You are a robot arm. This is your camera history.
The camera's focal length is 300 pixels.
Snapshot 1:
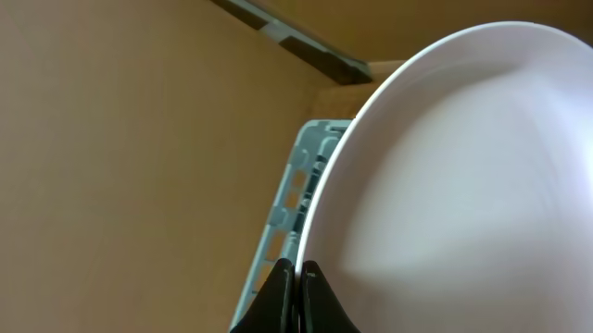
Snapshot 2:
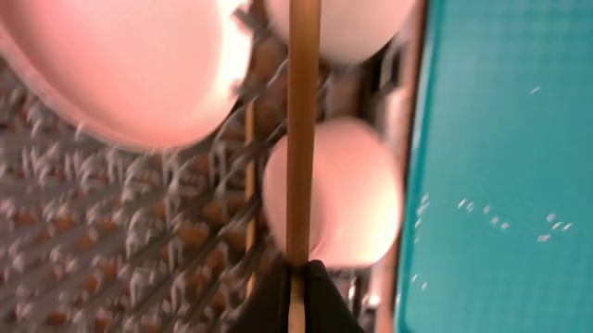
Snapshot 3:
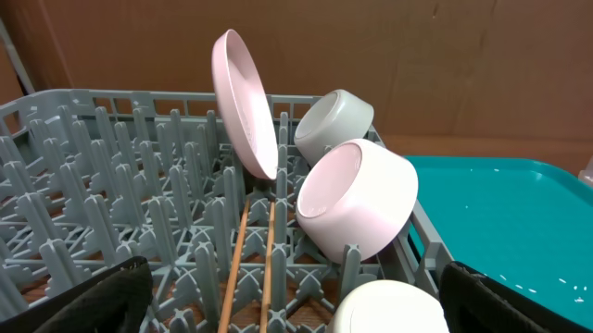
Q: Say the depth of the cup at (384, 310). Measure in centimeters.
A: The distance from the camera to the cup at (384, 310) is 15.9 centimetres.
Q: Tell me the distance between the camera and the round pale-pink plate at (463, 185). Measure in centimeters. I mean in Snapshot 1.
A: Measured from the camera, the round pale-pink plate at (463, 185) is 11.7 centimetres away.
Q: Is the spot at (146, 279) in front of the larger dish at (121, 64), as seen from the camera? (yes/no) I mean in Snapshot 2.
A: No
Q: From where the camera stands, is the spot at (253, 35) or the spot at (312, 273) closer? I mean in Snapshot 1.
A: Comparing how far the spot at (253, 35) and the spot at (312, 273) are from the camera, the nearer is the spot at (312, 273).
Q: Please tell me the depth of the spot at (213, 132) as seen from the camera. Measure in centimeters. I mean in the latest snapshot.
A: The image puts the spot at (213, 132) at a depth of 45.6 centimetres.
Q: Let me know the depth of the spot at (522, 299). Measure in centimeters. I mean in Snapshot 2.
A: The spot at (522, 299) sits 31.8 centimetres from the camera.
